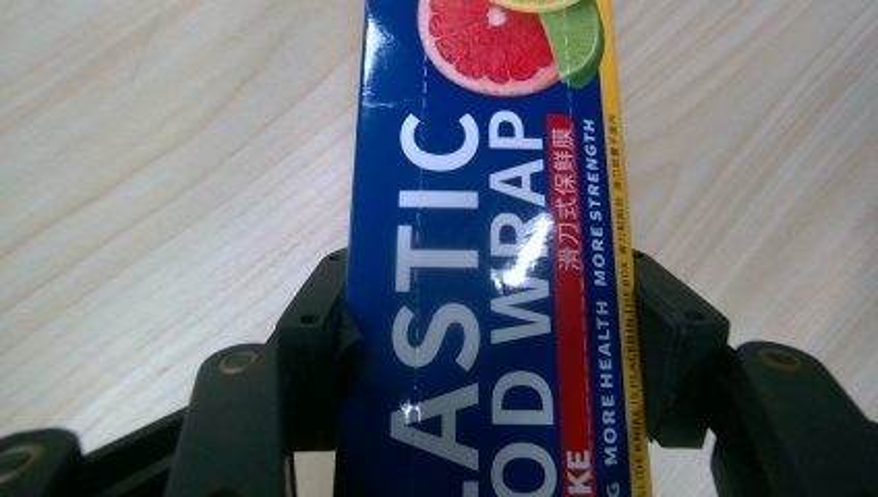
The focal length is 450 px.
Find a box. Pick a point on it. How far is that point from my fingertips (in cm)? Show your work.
Where the fingertips would meet: at (477, 278), depth ≈ 11.4 cm
Box: at (491, 408), depth ≈ 7.7 cm
Ahead = object depth - fingertip depth = 7.7 - 11.4 = -3.7 cm
Right of the fingertips ≈ -0.1 cm
Down from the fingertips ≈ 2.0 cm
Distance = √(ahead² + right² + down²) = √((-3.7)² + (-0.1)² + 2.0²) = 4.2 cm
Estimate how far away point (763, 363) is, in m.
0.066
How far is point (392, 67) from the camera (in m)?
0.095
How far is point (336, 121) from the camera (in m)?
0.163
